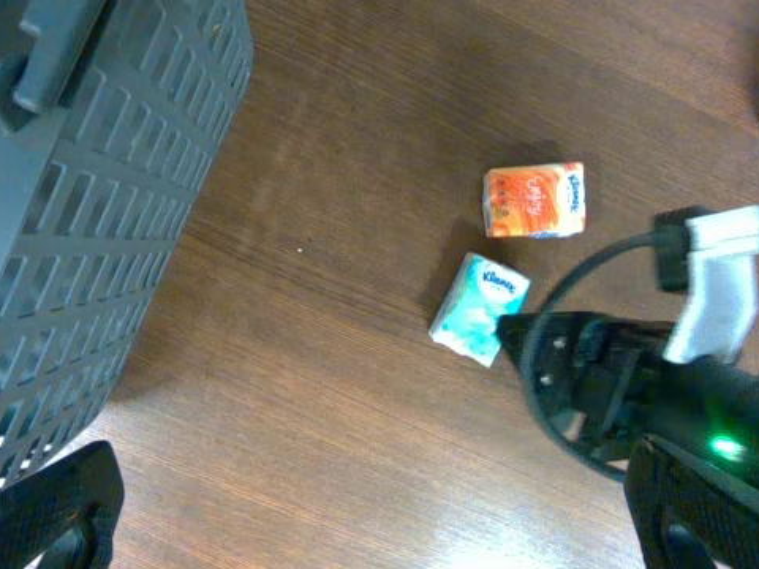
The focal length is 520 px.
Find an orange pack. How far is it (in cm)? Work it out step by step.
Position in the image: (536, 207)
Edge pixels: (484, 199), (584, 199)
Size in the image = 584 − 484 = 100 px
True size ≈ 7.7 cm
Depth = focal length × true size / size in the image = 520 × 7.7 / 100 = 40.0 cm
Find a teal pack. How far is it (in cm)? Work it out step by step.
Position in the image: (487, 294)
Edge pixels: (459, 353), (501, 266)
Size in the image = √((501 − 459)² + (353 − 266)²) = 97 px
True size ≈ 7.4 cm
Depth = focal length × true size / size in the image = 520 × 7.4 / 97 = 39.7 cm
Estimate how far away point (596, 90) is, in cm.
42.2
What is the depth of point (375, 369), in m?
0.423
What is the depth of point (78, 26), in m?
0.157
